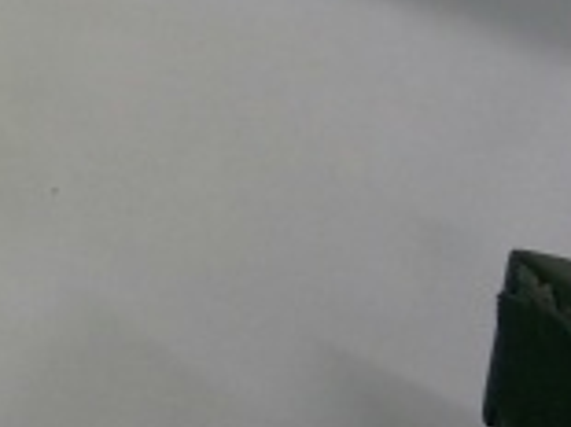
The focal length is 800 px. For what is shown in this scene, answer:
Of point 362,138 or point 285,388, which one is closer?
point 285,388

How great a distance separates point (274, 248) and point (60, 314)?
1.46 inches

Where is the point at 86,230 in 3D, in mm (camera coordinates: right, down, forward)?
(-34, 3, 134)

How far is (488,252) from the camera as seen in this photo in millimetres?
141

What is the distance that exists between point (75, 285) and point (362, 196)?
0.051 metres

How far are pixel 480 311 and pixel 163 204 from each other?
0.176 feet

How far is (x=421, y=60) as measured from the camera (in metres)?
0.159

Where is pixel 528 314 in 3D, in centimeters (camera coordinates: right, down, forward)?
(2.5, 1.1, 9.1)

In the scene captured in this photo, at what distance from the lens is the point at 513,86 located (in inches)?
6.24

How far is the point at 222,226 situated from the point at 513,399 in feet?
0.192

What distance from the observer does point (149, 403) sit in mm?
120

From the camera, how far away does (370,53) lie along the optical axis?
0.521 feet

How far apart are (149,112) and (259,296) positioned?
0.041m

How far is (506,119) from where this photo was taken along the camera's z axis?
15.5 centimetres

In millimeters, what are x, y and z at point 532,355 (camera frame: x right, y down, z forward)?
(25, 15, 90)

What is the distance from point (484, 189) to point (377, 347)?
0.035m

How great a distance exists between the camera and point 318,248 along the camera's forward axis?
13.7cm

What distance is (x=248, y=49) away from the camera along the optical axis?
156 millimetres

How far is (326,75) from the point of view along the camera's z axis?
15.5 cm

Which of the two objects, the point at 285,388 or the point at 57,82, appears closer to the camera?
the point at 285,388
